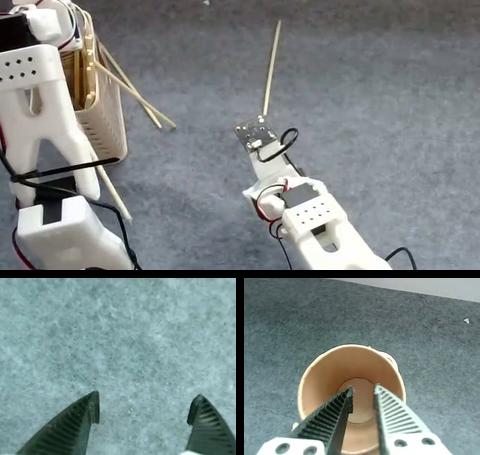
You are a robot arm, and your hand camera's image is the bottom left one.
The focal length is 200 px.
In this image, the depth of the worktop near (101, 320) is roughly 129 millimeters.
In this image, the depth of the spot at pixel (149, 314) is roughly 131 millimeters.
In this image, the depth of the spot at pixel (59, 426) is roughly 90 millimeters.
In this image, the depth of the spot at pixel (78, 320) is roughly 128 millimeters.
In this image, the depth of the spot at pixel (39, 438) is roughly 82 millimeters.
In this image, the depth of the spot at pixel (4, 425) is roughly 130 millimeters.
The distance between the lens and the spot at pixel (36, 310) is 125 millimeters.
